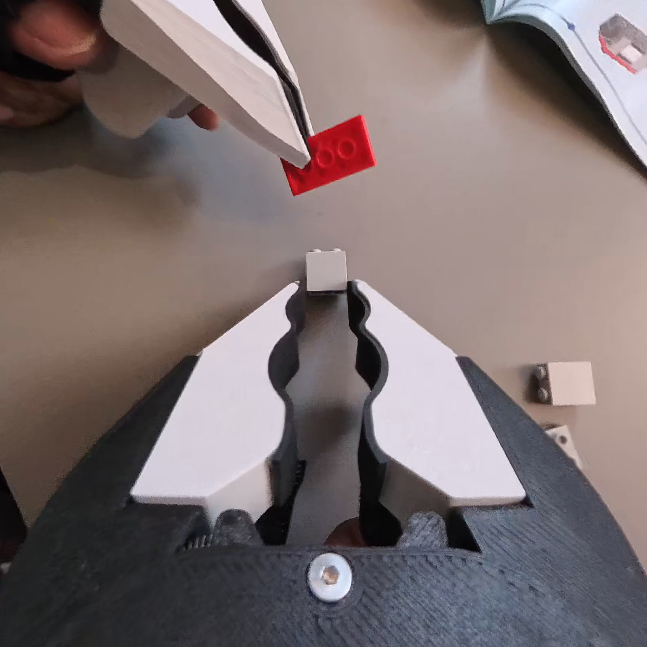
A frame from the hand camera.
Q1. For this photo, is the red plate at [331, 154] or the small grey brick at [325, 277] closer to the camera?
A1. the red plate

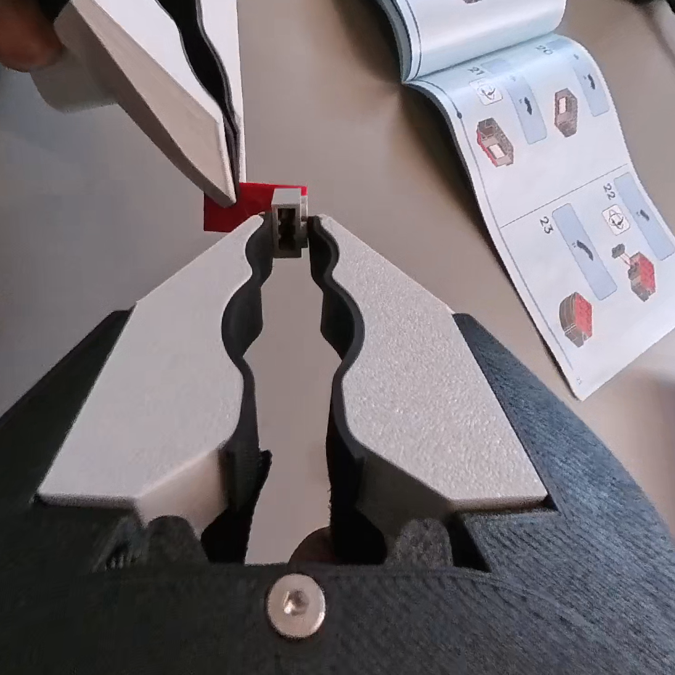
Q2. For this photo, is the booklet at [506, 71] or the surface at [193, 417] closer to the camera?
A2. the surface at [193, 417]

